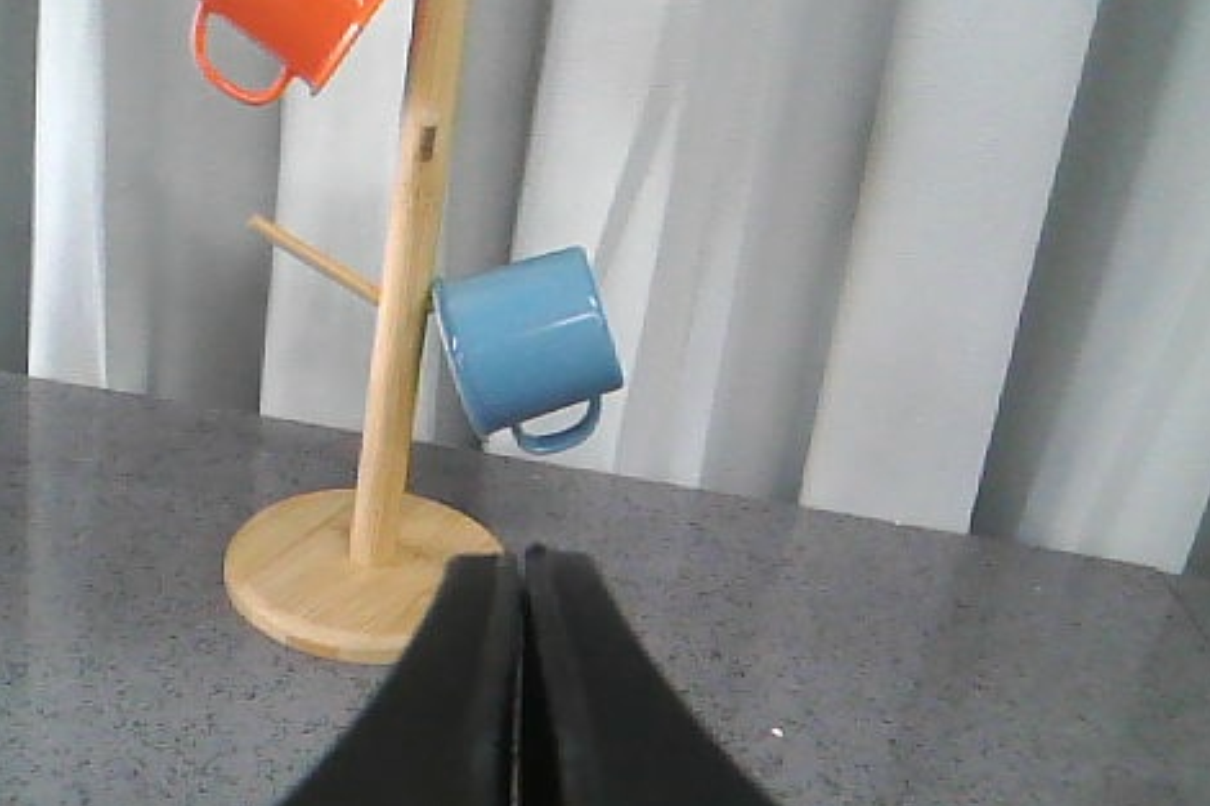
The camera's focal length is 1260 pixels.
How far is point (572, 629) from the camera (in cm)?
9.6
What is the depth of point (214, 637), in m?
0.53
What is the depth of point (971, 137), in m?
0.63
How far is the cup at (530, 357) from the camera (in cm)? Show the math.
True size ≈ 6.6 cm
Edge pixels: (457, 378), (608, 335)
Size in pixels = √((608 − 457)² + (378 − 335)²) = 157 px
Depth = focal length × true size / size in pixels = 1260 × 6.6 / 157 = 53.0 cm
